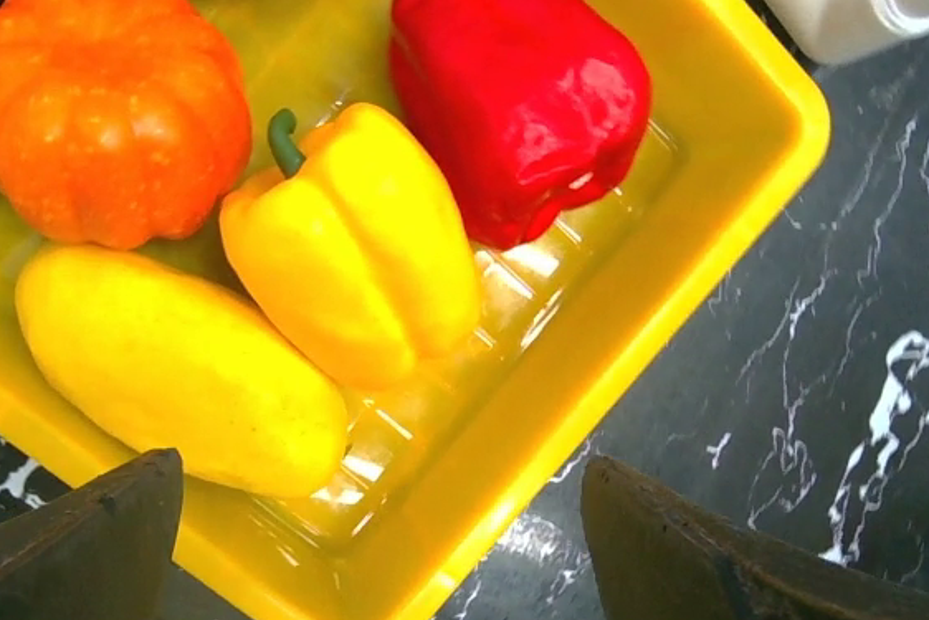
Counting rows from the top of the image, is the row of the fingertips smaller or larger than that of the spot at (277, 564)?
smaller
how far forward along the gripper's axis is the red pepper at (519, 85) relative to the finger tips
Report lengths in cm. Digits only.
11.8
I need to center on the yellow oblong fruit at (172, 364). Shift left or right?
left
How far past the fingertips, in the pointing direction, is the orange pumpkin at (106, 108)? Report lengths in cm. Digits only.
9.6
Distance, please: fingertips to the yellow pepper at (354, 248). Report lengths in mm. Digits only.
80
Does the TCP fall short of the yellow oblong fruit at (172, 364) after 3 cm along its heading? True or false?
true
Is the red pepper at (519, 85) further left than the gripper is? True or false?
false
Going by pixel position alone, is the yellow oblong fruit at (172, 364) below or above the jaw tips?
above
